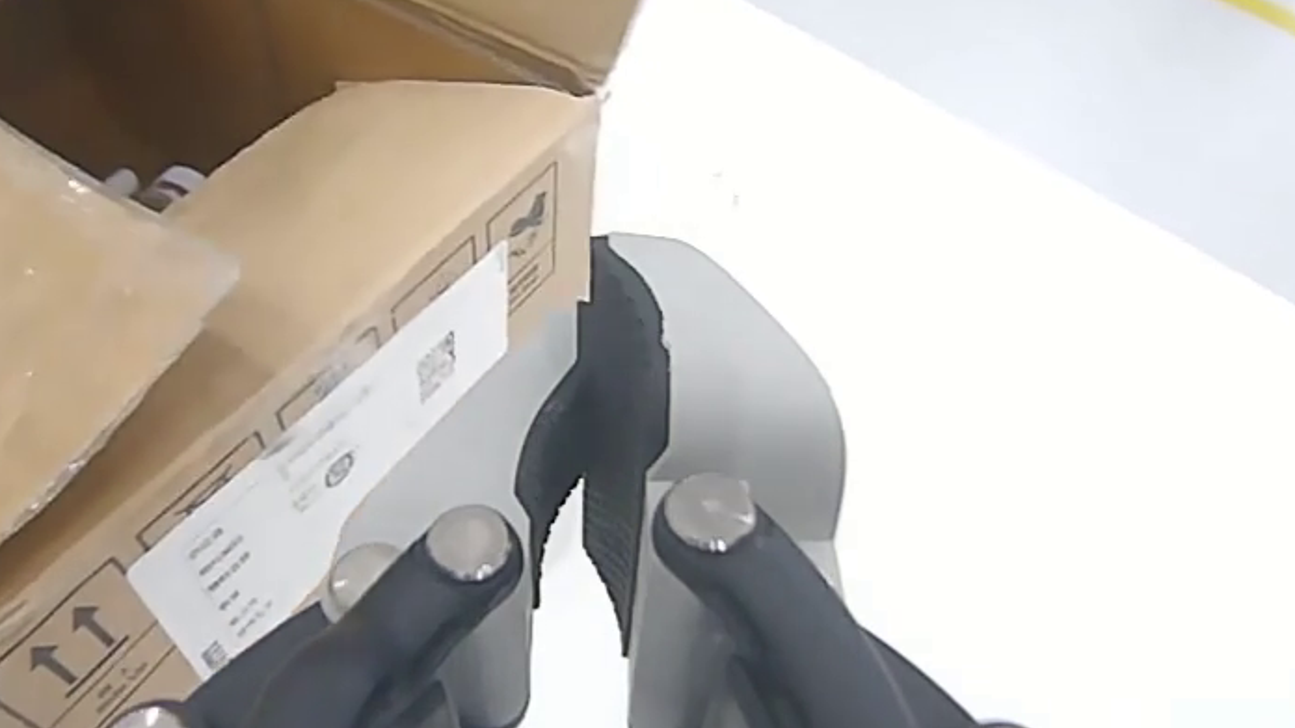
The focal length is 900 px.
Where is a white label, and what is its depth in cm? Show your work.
Position in the image: (250, 555)
Endpoints: (165, 631), (506, 326)
Size in the image = √((506 - 165)² + (631 - 326)²) = 457 px
Real size ≈ 12.2 cm
Depth = focal length × real size / size in the image = 900 × 12.2 / 457 = 24.0 cm
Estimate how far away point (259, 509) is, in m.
0.22
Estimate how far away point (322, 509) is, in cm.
25.0
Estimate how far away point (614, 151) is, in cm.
49.7
